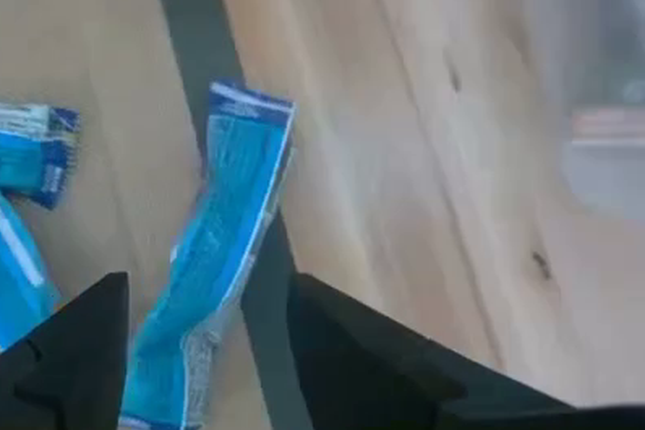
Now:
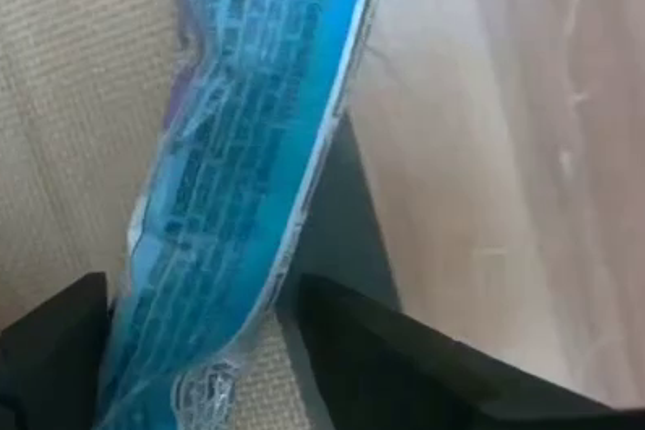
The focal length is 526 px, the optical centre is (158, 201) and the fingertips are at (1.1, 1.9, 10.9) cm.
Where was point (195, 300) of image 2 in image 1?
[198, 290]
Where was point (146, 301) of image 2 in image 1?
[175, 286]
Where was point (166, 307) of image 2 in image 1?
[184, 291]
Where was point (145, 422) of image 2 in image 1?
[170, 355]
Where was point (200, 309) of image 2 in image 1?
[200, 294]
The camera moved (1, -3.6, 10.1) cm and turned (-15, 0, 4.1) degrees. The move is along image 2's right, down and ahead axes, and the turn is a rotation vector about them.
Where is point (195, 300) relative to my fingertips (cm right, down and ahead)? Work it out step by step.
In image 1: (198, 290)
Lens distortion: small
With the camera's turn undone = (198, 290) rotated by (15, 0, -4.1) degrees = (199, 148)
Shift in y = 148 − 300 = -152 px
Pixels from centre = 148 − 201 = -53 px
Depth = (focal length × move down − pixels from centre × move ahead) / shift = (526 × (-3.6) − (-53) × 10.1) / (-152) = (-1893.6 − (-535.3)) / (-152) = -1358.3 / (-152) = 8.9 cm
Right of the camera = (x − centre x) × depth / focal length = (195 − 158) × 8.9 / 526 = 0.6 cm
Down from the camera = (y − centre y) × depth / focal length = (300 − 201) × 8.9 / 526 = 1.7 cm
From the fingertips = (right, down, depth) − fingertips = (0.6, 1.7, 8.9) − (1.1, 1.9, 10.9) = (-0.5, -0.2, -2.0) cm
Would closing now pinch that exact spot? yes
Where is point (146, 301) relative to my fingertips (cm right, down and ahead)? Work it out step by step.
In image 1: (175, 286)
Lens distortion: small
With the camera's turn undone = (175, 286) rotated by (15, 0, -4.1) degrees = (176, 146)
Shift in y = 146 − 301 = -155 px
Pixels from centre = 146 − 201 = -55 px
Depth = (focal length × move down − pixels from centre × move ahead) / shift = (526 × (-3.6) − (-55) × 10.1) / (-155) = (-1893.6 − (-555.5)) / (-155) = -1338.1 / (-155) = 8.6 cm
Right of the camera = (x − centre x) × depth / focal length = (146 − 158) × 8.6 / 526 = -0.2 cm
Down from the camera = (y − centre y) × depth / focal length = (301 − 201) × 8.6 / 526 = 1.6 cm
From the fingertips = (right, down, depth) − fingertips = (-0.2, 1.6, 8.6) − (1.1, 1.9, 10.9) = (-1.3, -0.3, -2.3) cm
Would closing now pinch that exact spot? maybe
